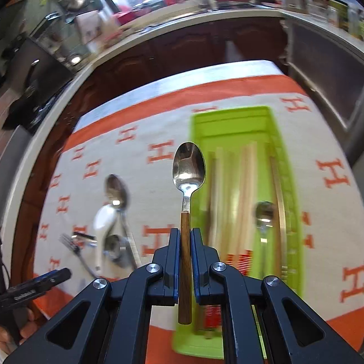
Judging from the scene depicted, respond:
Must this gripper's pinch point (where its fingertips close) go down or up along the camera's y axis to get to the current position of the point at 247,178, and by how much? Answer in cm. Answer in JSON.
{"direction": "up", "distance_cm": 4.9}

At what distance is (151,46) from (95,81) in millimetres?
367

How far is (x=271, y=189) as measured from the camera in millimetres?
197

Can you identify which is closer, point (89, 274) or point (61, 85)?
point (89, 274)

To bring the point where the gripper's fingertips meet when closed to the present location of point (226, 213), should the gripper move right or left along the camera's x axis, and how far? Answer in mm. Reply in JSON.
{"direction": "right", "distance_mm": 52}

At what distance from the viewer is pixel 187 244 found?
0.106 m

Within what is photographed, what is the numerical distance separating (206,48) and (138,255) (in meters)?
0.980

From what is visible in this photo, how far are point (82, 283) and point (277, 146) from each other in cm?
37.4

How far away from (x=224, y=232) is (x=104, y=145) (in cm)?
33.2

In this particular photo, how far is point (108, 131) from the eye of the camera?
1.309ft

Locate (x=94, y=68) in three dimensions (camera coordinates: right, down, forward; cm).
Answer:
(-50.7, -66.8, 74.3)

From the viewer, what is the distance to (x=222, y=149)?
0.819ft

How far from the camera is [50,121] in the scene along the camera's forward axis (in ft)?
1.625

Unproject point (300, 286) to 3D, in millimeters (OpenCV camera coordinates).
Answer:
(105, 89, 102)

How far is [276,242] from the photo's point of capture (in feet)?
0.543

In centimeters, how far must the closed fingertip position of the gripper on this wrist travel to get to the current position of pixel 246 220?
9.3

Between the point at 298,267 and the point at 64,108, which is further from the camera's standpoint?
the point at 64,108

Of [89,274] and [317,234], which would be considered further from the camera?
[89,274]

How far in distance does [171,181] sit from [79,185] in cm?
23.4

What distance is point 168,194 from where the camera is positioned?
25.0 cm

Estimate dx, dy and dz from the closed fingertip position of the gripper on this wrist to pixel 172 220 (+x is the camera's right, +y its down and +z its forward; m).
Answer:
(-0.016, 0.008, 0.102)

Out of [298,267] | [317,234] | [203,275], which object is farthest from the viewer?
[317,234]

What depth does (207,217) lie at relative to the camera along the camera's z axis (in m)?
0.208

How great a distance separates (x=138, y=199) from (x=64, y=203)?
22.7 centimetres

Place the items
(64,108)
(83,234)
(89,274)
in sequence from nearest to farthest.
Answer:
1. (89,274)
2. (83,234)
3. (64,108)

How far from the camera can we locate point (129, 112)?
406mm

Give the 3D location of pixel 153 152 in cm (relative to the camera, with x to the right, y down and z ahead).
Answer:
(-5.0, -5.3, 30.1)
